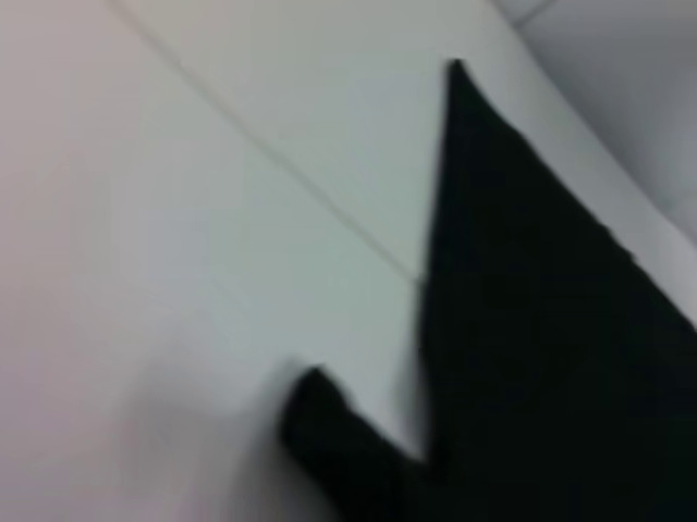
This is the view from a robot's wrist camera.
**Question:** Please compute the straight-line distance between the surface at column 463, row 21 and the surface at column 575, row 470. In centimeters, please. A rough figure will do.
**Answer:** roughly 49 cm

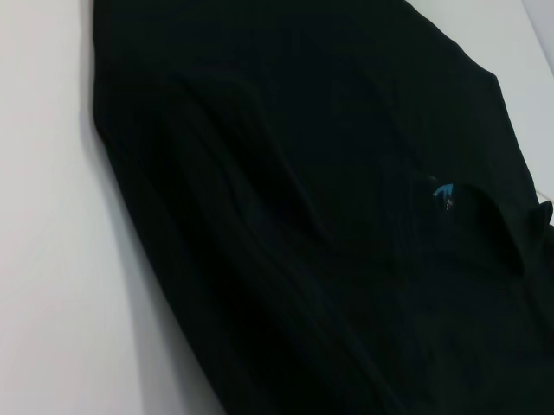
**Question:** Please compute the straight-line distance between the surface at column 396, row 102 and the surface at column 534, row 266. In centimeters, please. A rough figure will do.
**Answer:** roughly 20 cm

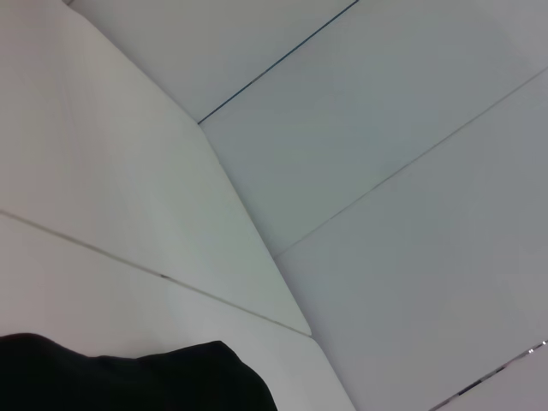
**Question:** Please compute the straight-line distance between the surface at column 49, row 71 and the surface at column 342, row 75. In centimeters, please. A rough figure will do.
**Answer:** roughly 60 cm

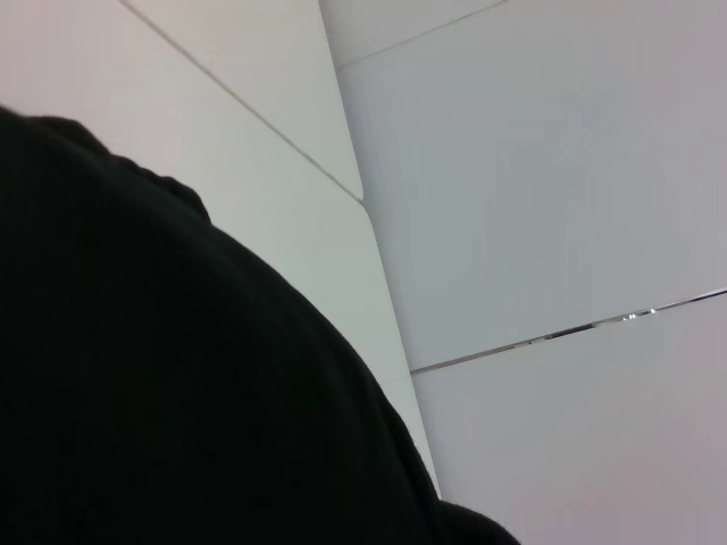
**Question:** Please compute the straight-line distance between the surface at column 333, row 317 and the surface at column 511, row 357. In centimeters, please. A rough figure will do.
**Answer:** roughly 25 cm

